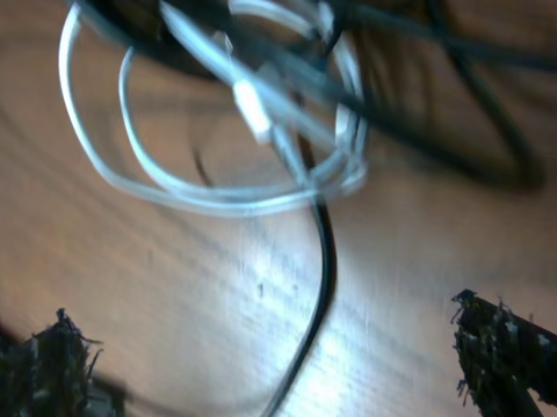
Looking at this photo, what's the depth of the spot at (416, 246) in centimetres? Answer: About 15.7 cm from the camera.
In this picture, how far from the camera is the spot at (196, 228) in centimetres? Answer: I'd say 19.0 cm.
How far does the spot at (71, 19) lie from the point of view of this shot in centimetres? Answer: Roughly 20.3 cm from the viewpoint.
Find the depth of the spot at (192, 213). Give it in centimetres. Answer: Maybe 19.0 cm.
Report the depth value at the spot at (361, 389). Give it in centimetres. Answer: The depth is 17.0 cm.
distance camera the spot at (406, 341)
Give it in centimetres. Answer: The depth is 16.2 cm.
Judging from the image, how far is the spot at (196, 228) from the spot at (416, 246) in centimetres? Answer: About 10.3 cm apart.
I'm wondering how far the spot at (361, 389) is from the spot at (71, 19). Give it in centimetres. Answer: It comes to 24.4 cm.
